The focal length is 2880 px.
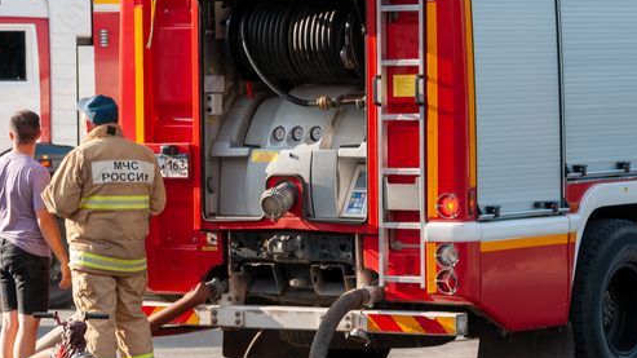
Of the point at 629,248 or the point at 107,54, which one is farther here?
the point at 107,54

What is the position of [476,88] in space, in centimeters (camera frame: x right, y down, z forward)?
(84, -48, 1537)

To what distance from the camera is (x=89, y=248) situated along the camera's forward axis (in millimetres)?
15888

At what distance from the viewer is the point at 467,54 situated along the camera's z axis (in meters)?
15.3

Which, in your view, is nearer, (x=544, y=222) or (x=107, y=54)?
(x=544, y=222)

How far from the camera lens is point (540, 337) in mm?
16820

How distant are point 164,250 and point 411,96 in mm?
2579

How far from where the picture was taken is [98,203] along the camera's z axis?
15.9 meters

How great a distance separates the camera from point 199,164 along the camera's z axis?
17.0 metres

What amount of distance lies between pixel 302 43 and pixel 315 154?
0.68 metres

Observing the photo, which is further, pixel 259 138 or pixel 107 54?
pixel 107 54

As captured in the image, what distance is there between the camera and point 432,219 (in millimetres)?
15370

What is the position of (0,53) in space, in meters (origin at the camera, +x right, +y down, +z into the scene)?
(-3.24, -1.28, 29.28)

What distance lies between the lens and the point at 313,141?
16.8 m

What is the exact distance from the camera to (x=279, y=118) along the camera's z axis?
674 inches

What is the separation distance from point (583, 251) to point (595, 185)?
39 centimetres

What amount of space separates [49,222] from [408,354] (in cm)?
633

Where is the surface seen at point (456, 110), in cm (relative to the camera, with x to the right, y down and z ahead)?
(73, -36, 1520)

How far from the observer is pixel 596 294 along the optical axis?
16742 mm

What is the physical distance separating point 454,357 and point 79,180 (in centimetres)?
679

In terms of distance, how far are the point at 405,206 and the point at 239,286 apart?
69.1 inches
